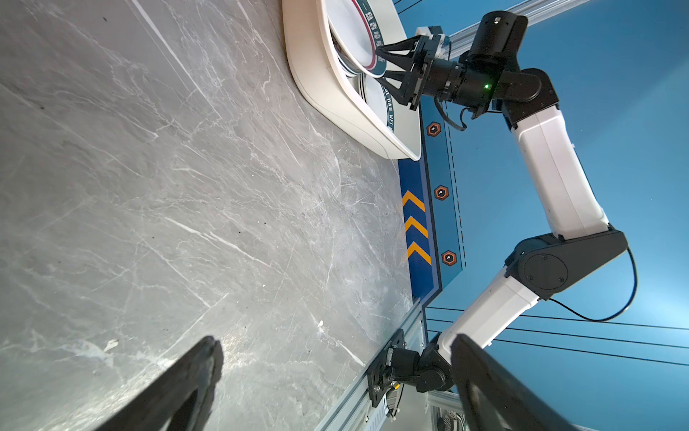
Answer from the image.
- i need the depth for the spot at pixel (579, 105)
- 0.611 m
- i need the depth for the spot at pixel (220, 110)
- 0.261 m
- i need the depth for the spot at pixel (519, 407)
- 0.064 m
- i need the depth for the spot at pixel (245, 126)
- 0.285 m
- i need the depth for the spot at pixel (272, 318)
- 0.288 m
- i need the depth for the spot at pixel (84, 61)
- 0.173 m
